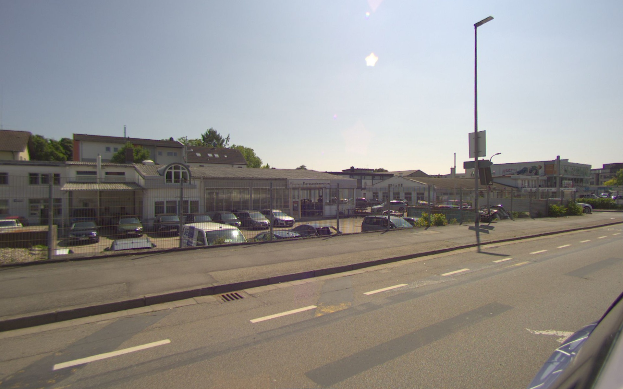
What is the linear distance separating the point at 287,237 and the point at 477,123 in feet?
36.6

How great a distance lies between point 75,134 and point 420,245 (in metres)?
70.1

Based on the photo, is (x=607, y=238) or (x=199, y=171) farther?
(x=199, y=171)

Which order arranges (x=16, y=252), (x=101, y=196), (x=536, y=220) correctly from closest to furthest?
(x=16, y=252), (x=536, y=220), (x=101, y=196)

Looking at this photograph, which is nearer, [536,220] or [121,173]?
[536,220]

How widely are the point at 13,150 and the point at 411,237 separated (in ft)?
211

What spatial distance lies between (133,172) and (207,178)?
9482mm

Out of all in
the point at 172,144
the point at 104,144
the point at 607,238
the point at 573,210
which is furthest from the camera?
the point at 172,144

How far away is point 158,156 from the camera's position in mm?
65708

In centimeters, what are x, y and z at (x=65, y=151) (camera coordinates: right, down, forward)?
(-5061, -787, 6747)

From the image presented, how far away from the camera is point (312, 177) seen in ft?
131

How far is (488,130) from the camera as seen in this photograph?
15.1 meters

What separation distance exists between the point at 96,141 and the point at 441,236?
63396 mm

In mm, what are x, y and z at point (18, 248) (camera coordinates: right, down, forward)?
(-7220, 1393, 8053)

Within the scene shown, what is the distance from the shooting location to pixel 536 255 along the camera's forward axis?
8.23 meters

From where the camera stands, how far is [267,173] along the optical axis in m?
39.8

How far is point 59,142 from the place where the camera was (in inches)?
2599

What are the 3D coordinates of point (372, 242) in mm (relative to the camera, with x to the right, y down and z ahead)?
(1911, 1440, 9373)

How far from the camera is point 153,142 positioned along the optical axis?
6562cm

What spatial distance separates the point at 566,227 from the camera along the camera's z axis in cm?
1479

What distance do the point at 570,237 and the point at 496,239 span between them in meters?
3.80

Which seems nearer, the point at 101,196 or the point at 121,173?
the point at 101,196

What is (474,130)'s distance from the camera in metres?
15.4
